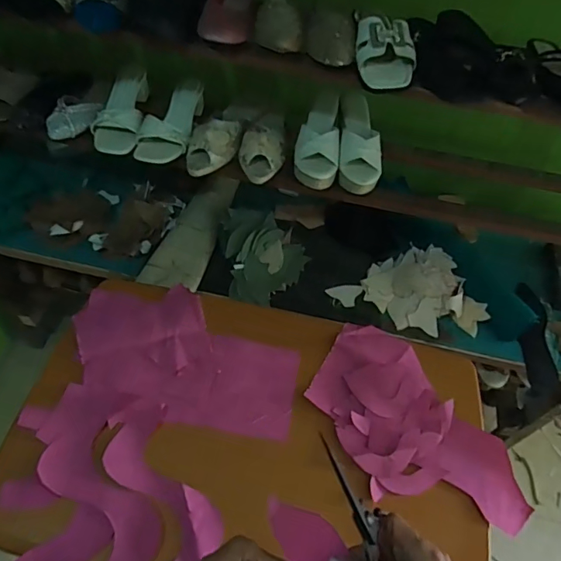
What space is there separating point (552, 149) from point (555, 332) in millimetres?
431

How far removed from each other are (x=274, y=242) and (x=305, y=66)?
0.412m

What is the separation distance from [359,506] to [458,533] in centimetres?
42.6

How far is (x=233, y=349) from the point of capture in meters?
0.848

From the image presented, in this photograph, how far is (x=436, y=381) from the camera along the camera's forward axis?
898 mm

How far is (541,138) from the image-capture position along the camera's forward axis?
3.710 ft

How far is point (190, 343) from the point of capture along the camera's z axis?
0.839 metres

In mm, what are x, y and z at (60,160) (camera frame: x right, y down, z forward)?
(-549, -299, 1190)

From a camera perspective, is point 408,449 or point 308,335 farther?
point 308,335

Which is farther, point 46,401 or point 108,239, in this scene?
point 108,239

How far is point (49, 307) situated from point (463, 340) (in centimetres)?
112.9

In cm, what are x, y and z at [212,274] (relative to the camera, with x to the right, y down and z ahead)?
(-14.8, -1.3, 103.6)

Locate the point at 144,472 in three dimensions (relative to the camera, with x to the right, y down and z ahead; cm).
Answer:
(-20.5, 28.9, 71.6)

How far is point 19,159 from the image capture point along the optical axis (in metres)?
1.215

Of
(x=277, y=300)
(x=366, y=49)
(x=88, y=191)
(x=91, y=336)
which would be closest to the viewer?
(x=366, y=49)

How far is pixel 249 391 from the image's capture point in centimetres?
80.5

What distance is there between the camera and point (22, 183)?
3.884 feet

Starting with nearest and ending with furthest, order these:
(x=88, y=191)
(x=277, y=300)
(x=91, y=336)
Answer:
(x=91, y=336) < (x=277, y=300) < (x=88, y=191)

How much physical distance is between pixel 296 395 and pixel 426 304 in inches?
15.54

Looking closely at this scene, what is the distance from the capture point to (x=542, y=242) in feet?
3.861

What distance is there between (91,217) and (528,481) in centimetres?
148.1

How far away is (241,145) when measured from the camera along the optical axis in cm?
91.8

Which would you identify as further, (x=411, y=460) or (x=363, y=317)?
(x=363, y=317)
